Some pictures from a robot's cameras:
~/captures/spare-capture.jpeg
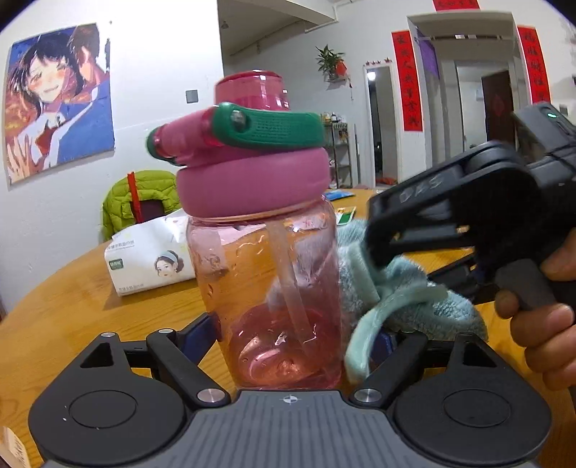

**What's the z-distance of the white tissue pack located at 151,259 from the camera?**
Depth: 30 centimeters.

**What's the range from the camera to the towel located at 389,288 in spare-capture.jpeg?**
About 13 centimeters.

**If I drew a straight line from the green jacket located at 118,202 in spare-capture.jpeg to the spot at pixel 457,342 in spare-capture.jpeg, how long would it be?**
My estimate is 144 centimeters.

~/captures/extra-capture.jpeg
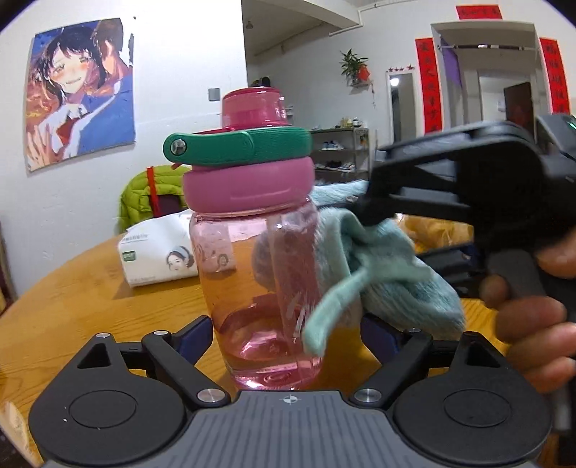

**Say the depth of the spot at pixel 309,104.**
Roughly 309 centimeters from the viewpoint.

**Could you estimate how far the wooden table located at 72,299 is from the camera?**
Around 30 centimeters.

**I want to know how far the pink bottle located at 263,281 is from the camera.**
11 centimeters.

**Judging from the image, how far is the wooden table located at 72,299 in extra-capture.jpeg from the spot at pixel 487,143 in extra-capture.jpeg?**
Straight line: 48 centimeters.

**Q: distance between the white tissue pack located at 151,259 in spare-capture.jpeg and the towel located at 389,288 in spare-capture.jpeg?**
That's roughly 28 centimeters.

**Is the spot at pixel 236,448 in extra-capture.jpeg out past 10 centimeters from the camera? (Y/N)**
N

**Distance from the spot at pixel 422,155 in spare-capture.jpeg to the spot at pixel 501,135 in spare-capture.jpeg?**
Approximately 198 centimeters.

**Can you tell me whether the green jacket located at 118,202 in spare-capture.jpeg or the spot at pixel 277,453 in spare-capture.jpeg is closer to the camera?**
Should be the spot at pixel 277,453 in spare-capture.jpeg.

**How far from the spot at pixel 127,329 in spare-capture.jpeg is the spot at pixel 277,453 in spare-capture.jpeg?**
26 centimeters

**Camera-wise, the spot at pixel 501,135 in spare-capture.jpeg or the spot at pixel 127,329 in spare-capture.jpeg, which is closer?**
The spot at pixel 127,329 in spare-capture.jpeg.

